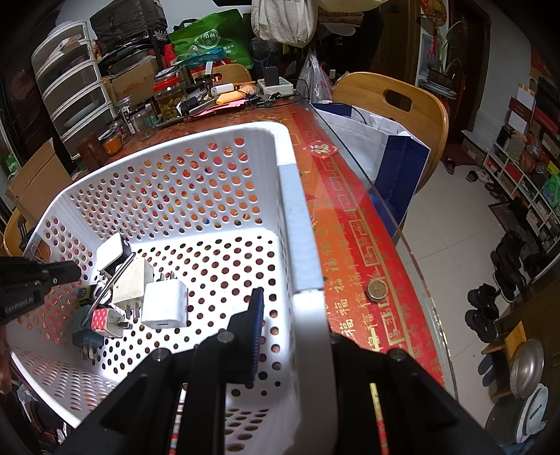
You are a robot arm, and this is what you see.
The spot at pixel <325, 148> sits 13.4 inches from the camera.
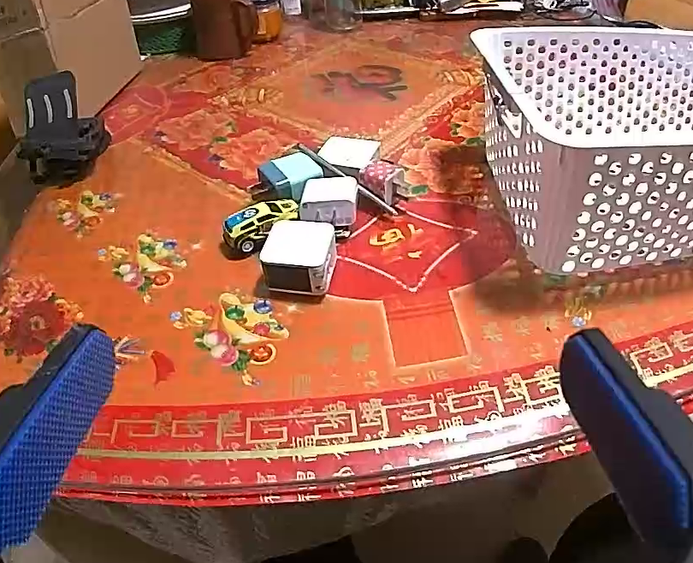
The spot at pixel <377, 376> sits 13.3 inches from the camera.
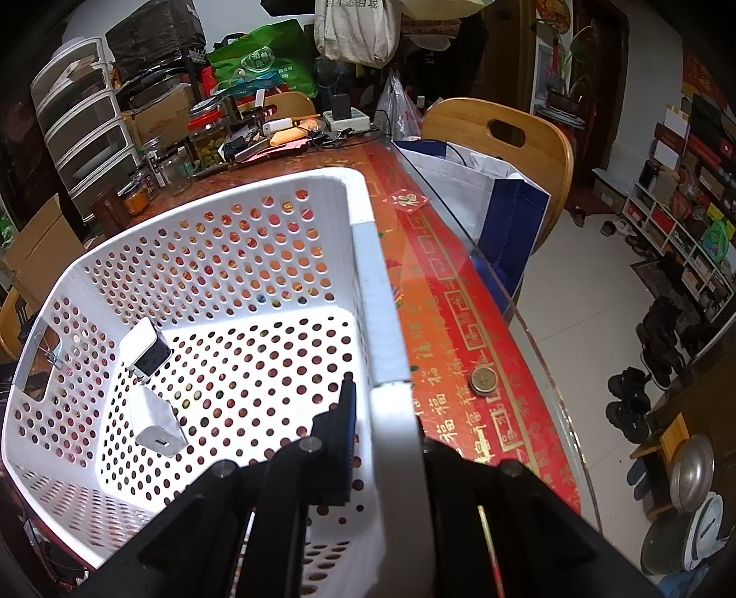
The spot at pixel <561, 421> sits 6.5 inches from the camera.
